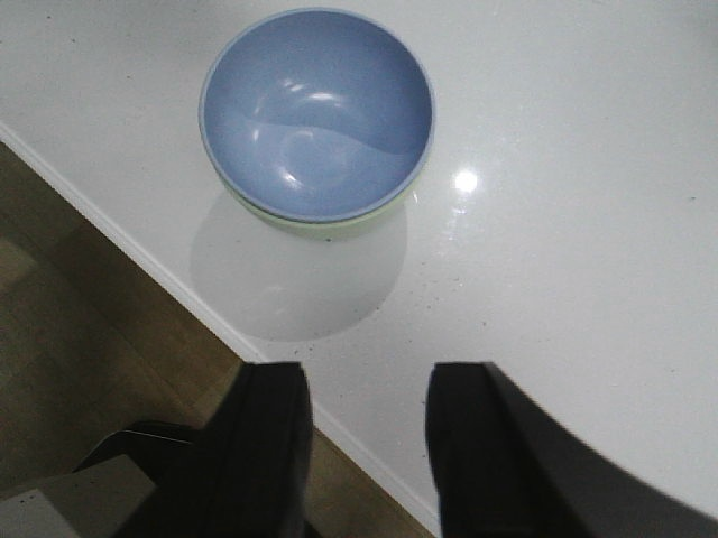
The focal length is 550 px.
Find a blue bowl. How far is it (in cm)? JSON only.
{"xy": [318, 111], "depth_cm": 38.0}
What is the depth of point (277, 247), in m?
0.364
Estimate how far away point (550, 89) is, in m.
0.414
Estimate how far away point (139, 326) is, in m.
1.107
